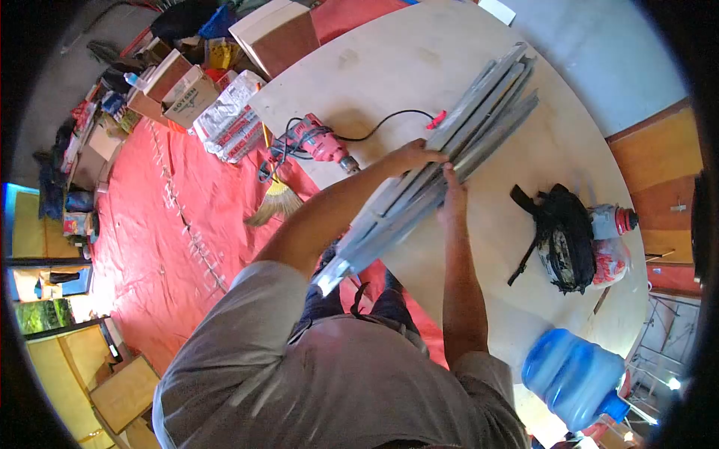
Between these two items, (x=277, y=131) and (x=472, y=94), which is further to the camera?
(x=277, y=131)

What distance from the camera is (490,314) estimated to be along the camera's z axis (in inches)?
23.00

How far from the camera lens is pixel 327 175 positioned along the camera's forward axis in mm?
621

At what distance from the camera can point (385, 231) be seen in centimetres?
50.1

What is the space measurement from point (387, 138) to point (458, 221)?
32.2 cm

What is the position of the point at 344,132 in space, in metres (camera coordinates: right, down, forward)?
(-0.041, -0.268, 0.613)

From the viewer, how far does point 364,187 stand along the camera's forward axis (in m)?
0.41

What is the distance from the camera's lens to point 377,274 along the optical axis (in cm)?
134.9

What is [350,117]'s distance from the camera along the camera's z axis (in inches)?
23.91

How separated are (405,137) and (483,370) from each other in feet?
1.95

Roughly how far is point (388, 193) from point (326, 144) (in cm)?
20.4

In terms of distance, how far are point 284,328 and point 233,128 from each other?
143.0 cm

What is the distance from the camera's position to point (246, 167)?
56.75 inches

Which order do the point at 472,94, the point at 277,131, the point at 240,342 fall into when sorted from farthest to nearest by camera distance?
the point at 277,131, the point at 472,94, the point at 240,342

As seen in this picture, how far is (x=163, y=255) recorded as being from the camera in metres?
1.43

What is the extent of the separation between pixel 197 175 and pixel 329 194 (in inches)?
67.23

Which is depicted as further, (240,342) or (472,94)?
(472,94)

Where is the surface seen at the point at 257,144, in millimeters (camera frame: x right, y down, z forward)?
(-705, -576, 1419)

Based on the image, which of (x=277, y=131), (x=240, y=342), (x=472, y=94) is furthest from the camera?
(x=277, y=131)

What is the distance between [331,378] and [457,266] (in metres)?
0.33

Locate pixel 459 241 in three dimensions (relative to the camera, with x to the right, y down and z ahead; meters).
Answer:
(0.204, 0.028, 0.435)

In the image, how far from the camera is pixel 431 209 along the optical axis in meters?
0.51
